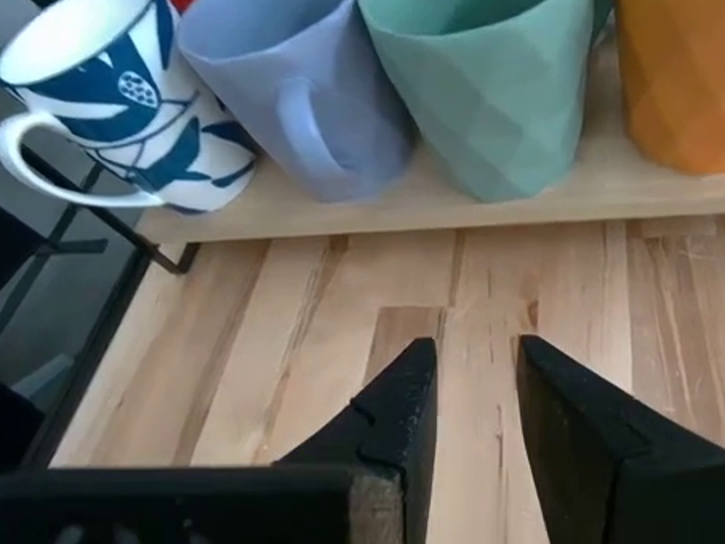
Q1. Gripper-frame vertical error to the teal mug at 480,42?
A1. 66 millimetres up.

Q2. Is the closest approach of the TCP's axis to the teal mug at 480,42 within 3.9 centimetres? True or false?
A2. False.

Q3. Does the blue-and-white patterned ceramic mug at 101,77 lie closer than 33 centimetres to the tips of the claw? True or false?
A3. True.

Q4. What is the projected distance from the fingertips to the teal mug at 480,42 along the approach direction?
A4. 93 millimetres.

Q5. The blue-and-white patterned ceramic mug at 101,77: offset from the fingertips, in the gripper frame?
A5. 152 millimetres left, 55 millimetres up and 140 millimetres forward.

